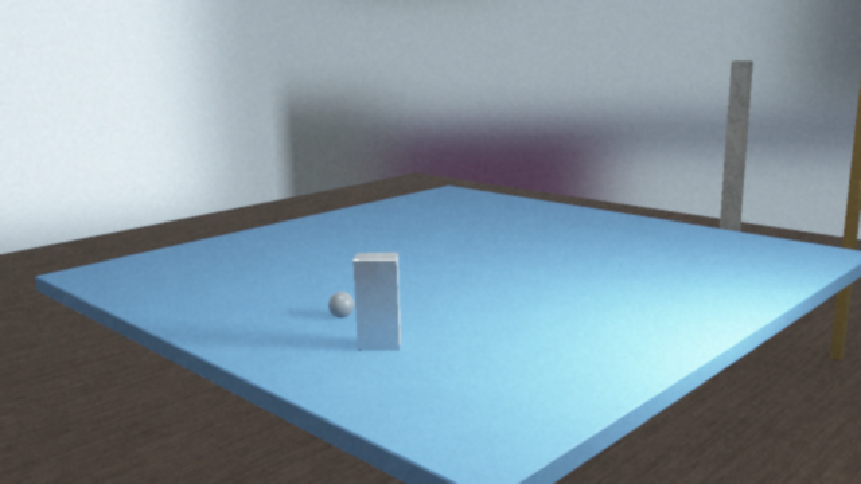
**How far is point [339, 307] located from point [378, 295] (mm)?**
147

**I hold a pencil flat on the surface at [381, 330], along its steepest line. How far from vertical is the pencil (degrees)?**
0

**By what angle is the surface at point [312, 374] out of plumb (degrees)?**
90

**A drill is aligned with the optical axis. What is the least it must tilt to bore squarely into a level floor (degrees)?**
75

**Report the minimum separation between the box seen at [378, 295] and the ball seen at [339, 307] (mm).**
88

